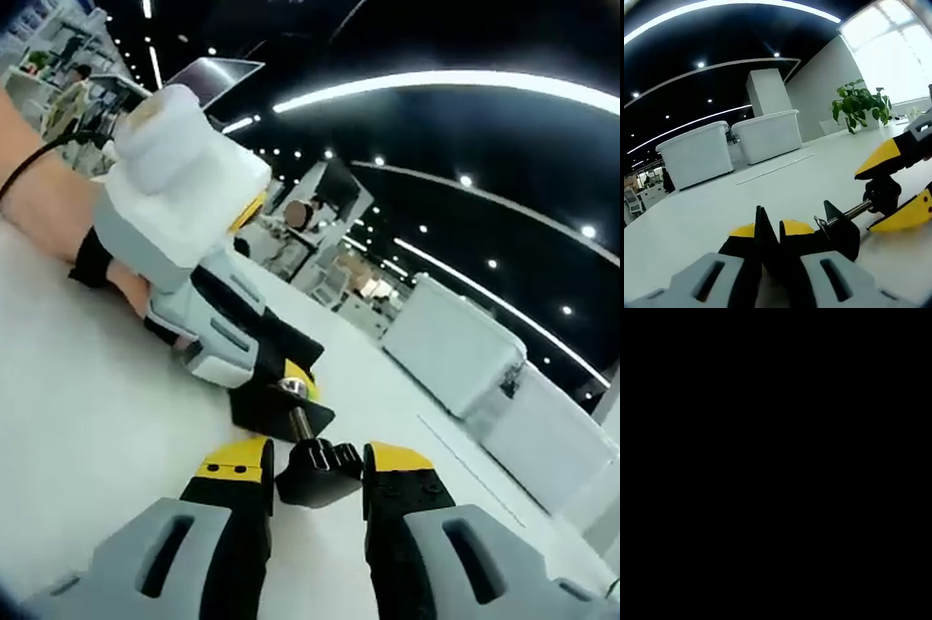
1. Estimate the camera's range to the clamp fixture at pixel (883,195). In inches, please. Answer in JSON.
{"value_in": 3.0}
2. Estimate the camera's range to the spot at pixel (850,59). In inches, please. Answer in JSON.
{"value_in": 75.8}
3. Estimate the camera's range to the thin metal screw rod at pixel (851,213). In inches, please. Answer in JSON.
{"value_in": 3.3}
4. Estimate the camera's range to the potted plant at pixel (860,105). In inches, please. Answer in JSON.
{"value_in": 24.5}
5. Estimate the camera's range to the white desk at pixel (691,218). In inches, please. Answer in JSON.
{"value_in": 8.3}
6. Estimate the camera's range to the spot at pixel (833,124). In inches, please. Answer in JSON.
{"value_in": 53.1}
